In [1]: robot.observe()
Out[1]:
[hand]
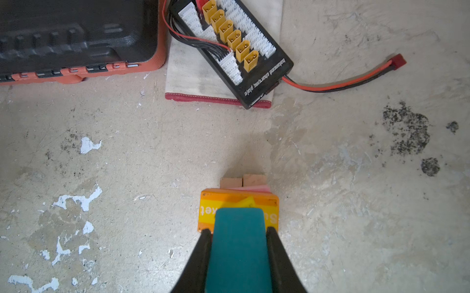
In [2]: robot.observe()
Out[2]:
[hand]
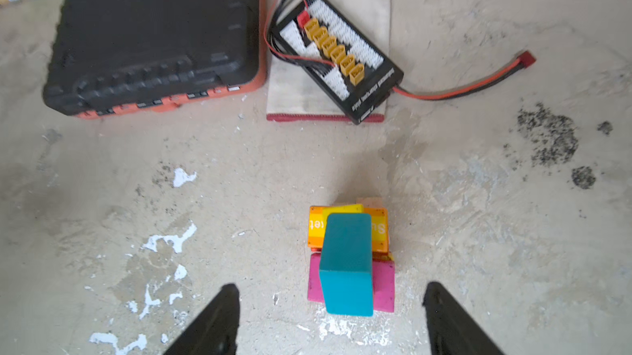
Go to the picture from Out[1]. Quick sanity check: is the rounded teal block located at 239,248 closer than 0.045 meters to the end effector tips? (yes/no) yes
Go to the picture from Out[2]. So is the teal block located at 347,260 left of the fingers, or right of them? right
